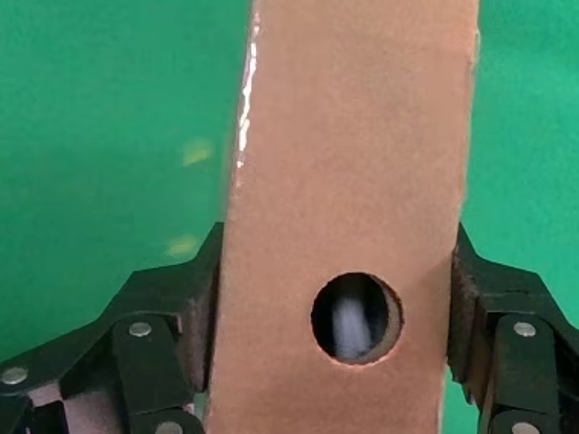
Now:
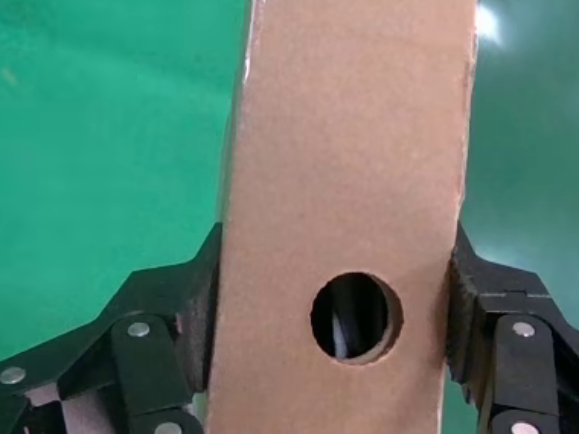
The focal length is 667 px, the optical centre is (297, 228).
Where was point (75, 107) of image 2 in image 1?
[503, 136]
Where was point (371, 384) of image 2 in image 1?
moved
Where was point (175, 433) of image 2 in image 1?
on the gripper
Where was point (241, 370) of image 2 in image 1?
moved
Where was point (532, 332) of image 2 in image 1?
on the gripper
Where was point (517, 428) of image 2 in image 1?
on the gripper
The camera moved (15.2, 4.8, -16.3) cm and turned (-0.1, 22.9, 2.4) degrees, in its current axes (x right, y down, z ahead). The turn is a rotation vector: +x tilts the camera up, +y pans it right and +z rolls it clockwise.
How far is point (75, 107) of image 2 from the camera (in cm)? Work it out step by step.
Match in image 1: (503, 136)
Lens distortion: small
With the camera's turn undone = (503, 136) rotated by (0.1, -22.9, -2.4) degrees = (226, 136)
Shift in x = 226 - 75 = 151 px
Pixels from centre = 226 - 297 = -71 px
Depth = (focal length * move right - pixels from centre * move ahead) / shift = (667 * 15.2 - (-71) * (-16.3)) / 151 = (10138.4 - 1157.3) / 151 = 8981.1 / 151 = 59.5 cm
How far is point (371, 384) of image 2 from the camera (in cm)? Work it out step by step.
Match in image 1: it moved, so can't triangulate
Depth ≈ 14.0 cm
